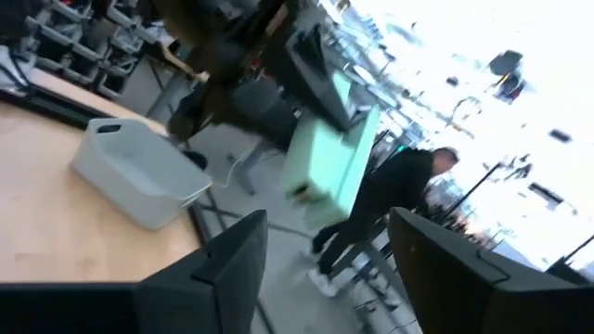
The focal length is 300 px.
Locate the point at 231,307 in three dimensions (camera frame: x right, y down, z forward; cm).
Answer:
(-1.5, 3.1, 6.8)

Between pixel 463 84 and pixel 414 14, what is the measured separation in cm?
119.6

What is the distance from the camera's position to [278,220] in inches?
121.80

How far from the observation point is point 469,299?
0.064 m

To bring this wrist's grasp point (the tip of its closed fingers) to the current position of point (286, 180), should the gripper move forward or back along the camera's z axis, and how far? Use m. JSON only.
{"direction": "forward", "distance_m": 0.066}

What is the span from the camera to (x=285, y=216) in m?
3.266

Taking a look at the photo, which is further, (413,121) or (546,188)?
(413,121)

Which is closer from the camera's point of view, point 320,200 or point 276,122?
point 320,200

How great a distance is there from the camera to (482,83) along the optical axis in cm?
371.9

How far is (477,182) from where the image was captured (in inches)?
135.14

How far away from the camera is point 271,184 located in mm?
3798

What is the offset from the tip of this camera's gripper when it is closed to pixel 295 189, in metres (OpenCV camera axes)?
(-0.012, -0.007, 0.059)

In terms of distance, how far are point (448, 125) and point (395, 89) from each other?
920 millimetres

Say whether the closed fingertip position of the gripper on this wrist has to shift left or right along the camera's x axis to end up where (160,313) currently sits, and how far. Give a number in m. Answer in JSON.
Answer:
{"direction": "left", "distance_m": 0.029}

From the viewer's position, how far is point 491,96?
11.849 feet

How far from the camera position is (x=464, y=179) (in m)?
3.568

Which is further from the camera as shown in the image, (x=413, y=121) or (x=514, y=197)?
(x=413, y=121)

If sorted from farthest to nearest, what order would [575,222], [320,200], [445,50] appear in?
[445,50], [575,222], [320,200]

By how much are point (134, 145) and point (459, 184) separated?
3.755 meters

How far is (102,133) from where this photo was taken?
1.674ft

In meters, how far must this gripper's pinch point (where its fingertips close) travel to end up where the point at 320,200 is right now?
0.061

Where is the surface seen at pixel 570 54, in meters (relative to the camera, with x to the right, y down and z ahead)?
(2.826, -1.196, 3.103)

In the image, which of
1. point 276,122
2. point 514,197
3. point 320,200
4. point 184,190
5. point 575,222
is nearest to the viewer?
point 320,200

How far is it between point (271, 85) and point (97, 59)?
2120 mm

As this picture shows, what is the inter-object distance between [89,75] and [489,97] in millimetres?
4045

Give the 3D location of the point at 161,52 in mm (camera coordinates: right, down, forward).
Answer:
(-974, -827, 2116)

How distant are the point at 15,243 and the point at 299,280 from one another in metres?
2.271
